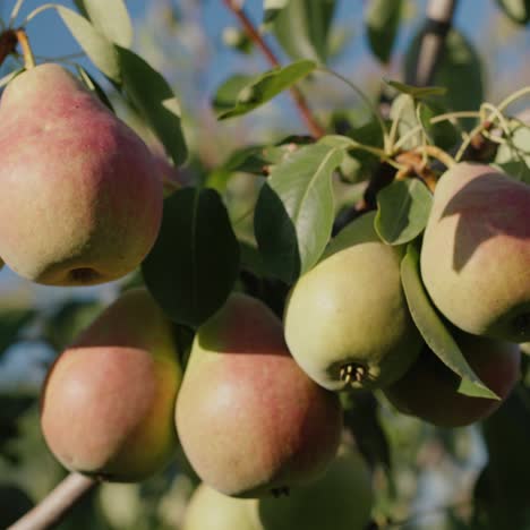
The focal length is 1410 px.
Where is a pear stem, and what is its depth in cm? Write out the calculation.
Position in the image: (25, 48)
Edge pixels: (19, 28), (31, 67)
Apparent size = √((31 − 19)² + (67 − 28)²) = 41 px
True size ≈ 1.7 cm
Distance from the camera = focal length × true size ÷ apparent size = 1410 × 1.7 ÷ 41 = 58.5 cm
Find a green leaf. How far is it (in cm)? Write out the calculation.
Position in the image: (437, 327)
Edge pixels: (401, 262), (476, 396)
Apparent size = √((476 − 401)² + (396 − 262)²) = 154 px
True size ≈ 6.0 cm
Distance from the camera = focal length × true size ÷ apparent size = 1410 × 6.0 ÷ 154 = 54.9 cm
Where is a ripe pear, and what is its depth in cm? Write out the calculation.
Position in the image: (253, 407)
Edge pixels: (221, 309), (280, 490)
Apparent size = √((280 − 221)² + (490 − 309)²) = 190 px
True size ≈ 7.9 cm
Distance from the camera = focal length × true size ÷ apparent size = 1410 × 7.9 ÷ 190 = 58.6 cm
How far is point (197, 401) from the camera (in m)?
0.592
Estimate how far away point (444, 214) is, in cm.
55.9
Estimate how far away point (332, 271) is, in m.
0.569
